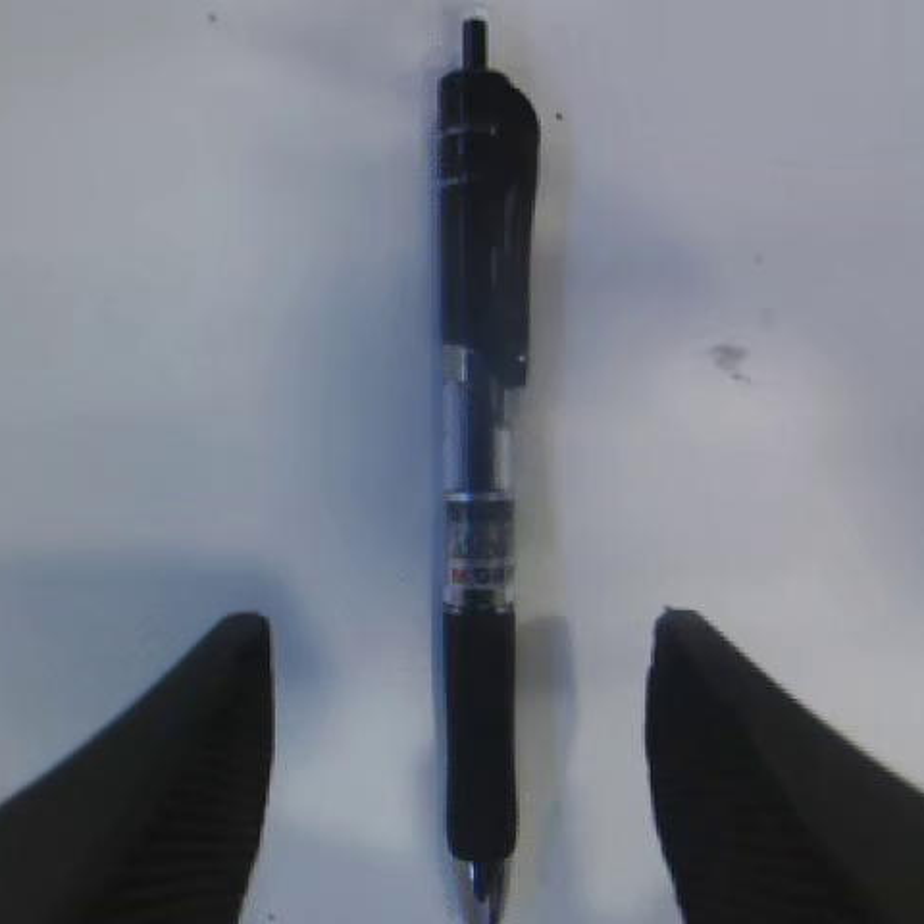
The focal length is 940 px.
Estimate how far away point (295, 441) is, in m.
0.152
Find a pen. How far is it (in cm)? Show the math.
Location: (482, 522)
Opposite edges: (463, 870), (490, 66)
Size in pixels = √((490 - 463)² + (870 - 66)²) = 804 px
True size ≈ 12.1 cm
Depth = focal length × true size / size in pixels = 940 × 12.1 / 804 = 14.1 cm
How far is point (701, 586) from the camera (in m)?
0.150
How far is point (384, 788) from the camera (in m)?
0.152
